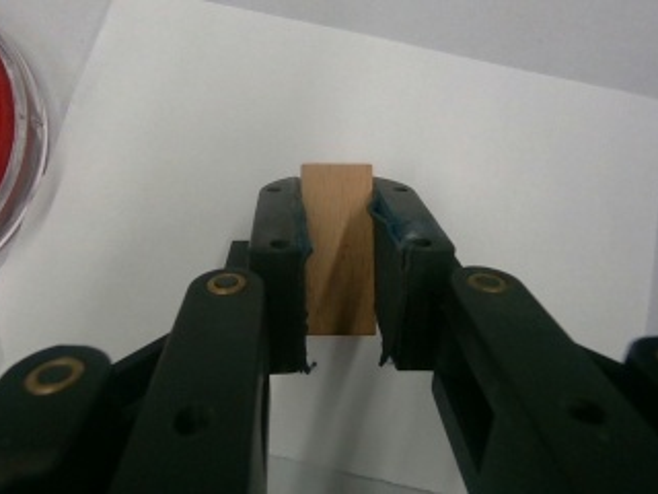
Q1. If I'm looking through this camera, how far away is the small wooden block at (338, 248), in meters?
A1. 0.101m from the camera.

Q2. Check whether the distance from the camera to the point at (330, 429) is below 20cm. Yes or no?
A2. Yes

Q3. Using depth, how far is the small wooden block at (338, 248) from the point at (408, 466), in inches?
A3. Straight line: 2.2in.

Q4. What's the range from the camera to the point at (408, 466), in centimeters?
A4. Close to 10.7cm.

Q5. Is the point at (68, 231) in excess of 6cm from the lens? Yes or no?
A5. Yes

